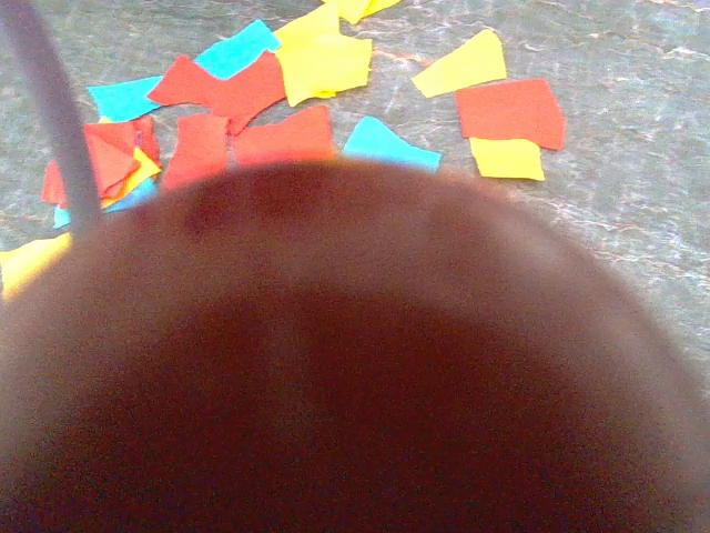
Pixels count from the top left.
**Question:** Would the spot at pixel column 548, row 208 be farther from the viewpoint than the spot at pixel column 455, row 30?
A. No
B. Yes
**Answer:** A

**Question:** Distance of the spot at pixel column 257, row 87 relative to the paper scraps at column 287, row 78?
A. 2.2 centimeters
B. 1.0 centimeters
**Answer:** A

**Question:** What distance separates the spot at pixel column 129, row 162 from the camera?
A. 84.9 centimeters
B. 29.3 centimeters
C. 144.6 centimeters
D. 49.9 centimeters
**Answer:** B

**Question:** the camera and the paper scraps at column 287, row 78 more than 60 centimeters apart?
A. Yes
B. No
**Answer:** B

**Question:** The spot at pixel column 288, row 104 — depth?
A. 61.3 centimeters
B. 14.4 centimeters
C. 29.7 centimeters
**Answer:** C

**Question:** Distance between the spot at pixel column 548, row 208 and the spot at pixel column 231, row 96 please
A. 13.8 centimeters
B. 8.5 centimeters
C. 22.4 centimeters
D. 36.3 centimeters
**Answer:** C

